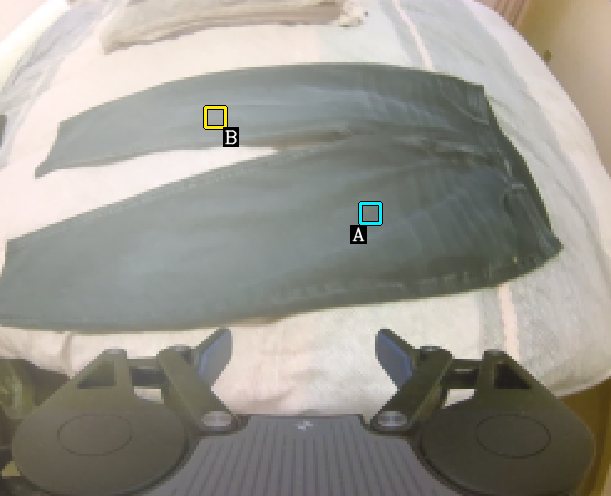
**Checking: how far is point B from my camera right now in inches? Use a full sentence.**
The scene depth at point B is 16.9 inches.

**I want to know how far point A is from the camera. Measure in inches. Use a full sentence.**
The image puts point A at a depth of 14.7 inches.

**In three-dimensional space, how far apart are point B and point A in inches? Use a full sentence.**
Going straight from point B to point A covers 11.4 inches.

